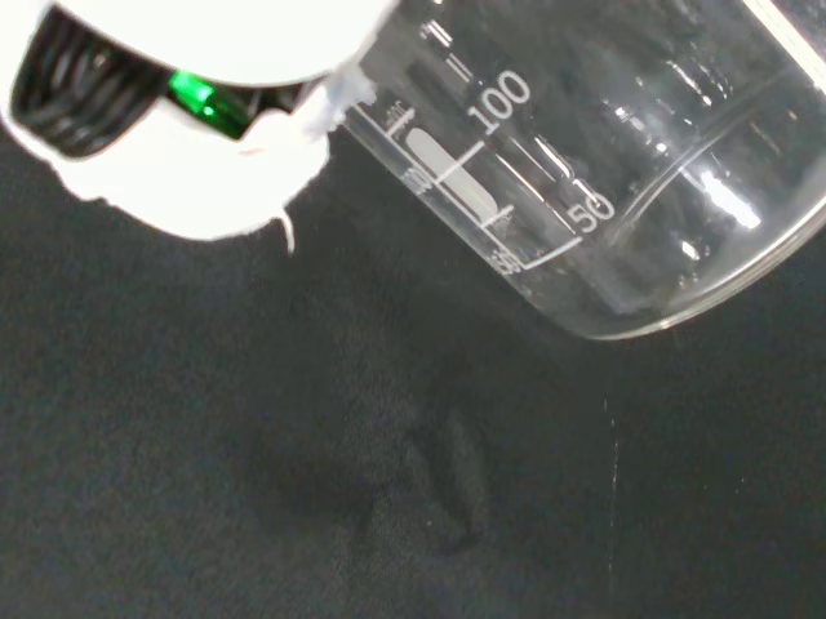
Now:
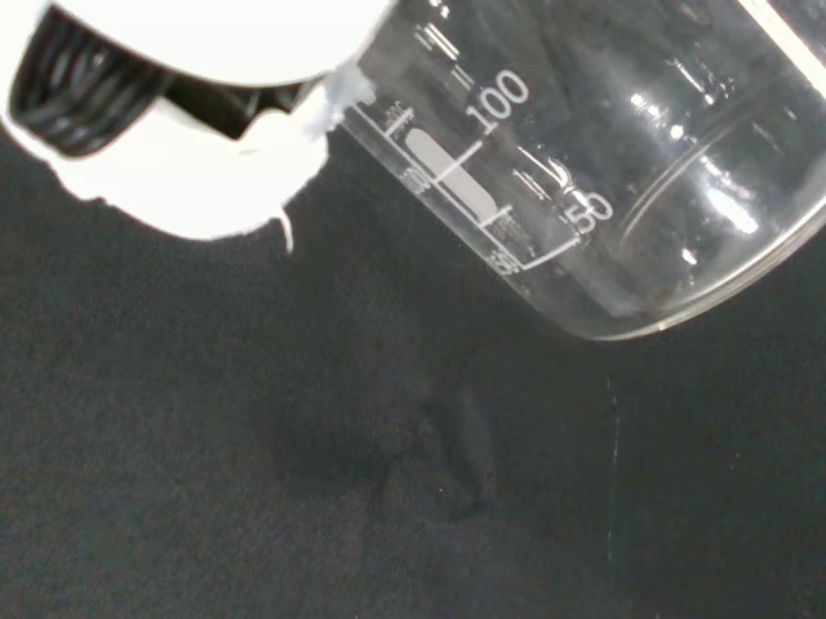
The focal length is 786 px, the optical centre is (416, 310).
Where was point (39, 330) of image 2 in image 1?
out of view
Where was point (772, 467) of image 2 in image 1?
[779, 491]
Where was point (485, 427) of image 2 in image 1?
[476, 454]
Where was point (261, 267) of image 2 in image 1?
[234, 288]
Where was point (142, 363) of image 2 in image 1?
[108, 391]
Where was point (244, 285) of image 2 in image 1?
[216, 307]
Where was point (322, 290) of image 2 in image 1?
[299, 311]
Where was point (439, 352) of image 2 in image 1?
[425, 375]
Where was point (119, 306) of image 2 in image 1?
[82, 331]
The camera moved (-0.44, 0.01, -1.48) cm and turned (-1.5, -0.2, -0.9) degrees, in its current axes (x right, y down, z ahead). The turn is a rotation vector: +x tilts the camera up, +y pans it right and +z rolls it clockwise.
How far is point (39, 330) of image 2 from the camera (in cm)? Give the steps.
In image 1: out of view, so can't triangulate
Depth by eye ≈ 24.9 cm
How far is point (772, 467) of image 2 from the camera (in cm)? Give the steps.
In image 1: (779, 491)
Lens distortion: small
With the camera's turn undone = (779, 491) rotated by (1.5, 0.2, 0.9) degrees = (778, 475)
Parallax in y = 475 - 467 = 8 px, too small to triangulate
Depth by eye ≈ 31.2 cm
